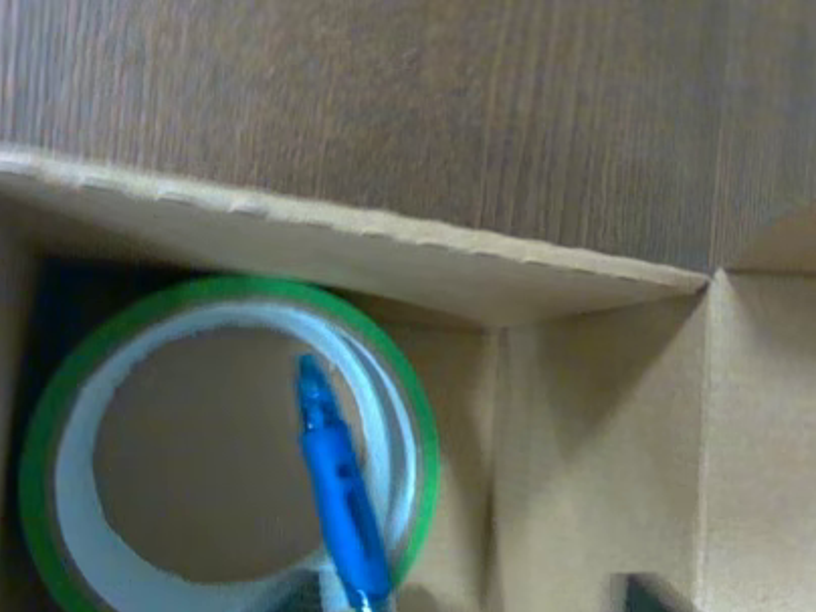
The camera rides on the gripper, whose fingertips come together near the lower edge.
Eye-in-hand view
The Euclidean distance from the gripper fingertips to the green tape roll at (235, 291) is 9 cm.
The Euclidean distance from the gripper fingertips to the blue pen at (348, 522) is 6 cm.
